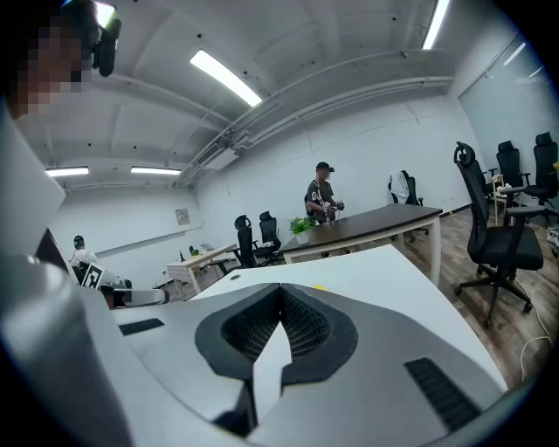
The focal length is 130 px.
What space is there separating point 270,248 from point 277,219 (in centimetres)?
92.3

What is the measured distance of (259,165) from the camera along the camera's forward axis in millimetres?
3393

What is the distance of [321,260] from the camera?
613 mm

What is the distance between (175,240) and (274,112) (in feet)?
16.415

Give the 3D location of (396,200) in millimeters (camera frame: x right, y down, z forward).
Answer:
(2199, -364, 1994)

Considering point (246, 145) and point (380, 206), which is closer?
point (380, 206)

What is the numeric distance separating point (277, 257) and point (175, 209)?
4.065m

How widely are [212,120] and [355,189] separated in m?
3.645

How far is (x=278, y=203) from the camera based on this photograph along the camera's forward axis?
10.869ft

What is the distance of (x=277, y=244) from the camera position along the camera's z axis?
275.4 cm

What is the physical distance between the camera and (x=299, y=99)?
242.7cm

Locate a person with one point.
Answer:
(322, 200)

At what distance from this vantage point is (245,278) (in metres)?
0.671

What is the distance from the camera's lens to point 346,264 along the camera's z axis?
1.610 feet

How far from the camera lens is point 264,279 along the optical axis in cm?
59.8

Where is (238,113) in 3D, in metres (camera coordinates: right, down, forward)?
(-1.021, -2.599, 2.662)

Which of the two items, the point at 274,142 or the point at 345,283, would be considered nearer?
the point at 345,283

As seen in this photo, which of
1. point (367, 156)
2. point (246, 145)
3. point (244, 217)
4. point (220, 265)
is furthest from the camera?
point (246, 145)
